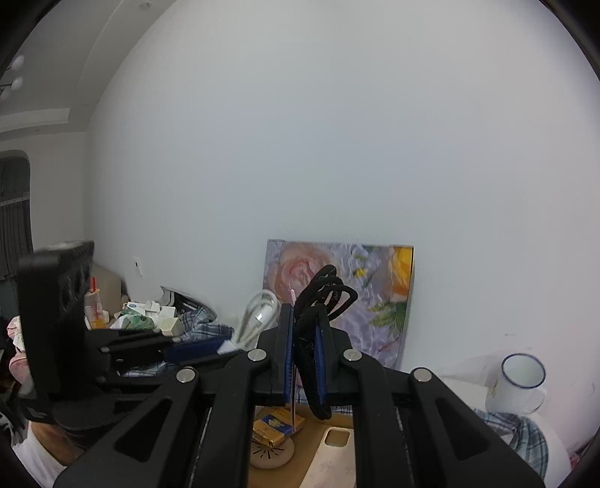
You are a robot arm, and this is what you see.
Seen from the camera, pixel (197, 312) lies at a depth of 59.8 centimetres.
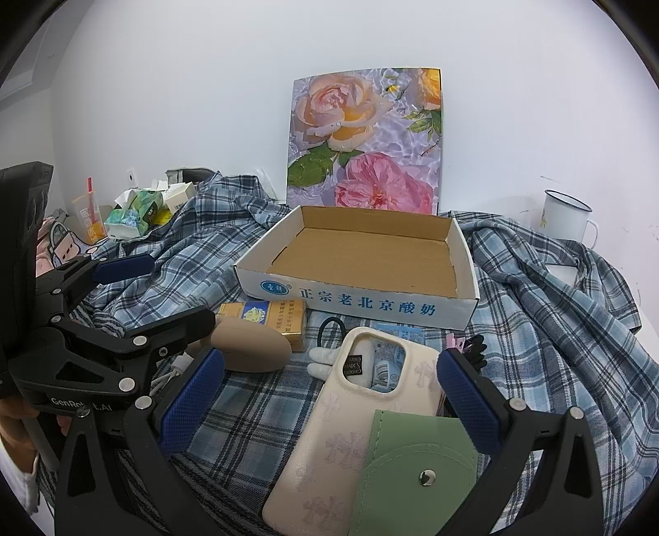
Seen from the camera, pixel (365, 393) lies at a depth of 13.7 centimetres.
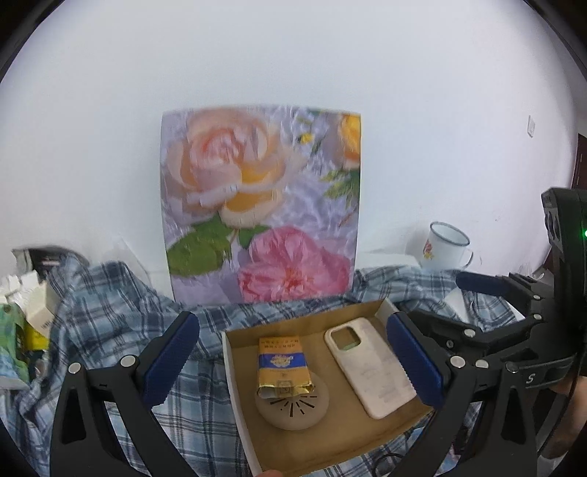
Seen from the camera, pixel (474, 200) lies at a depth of 53.5 centimetres.
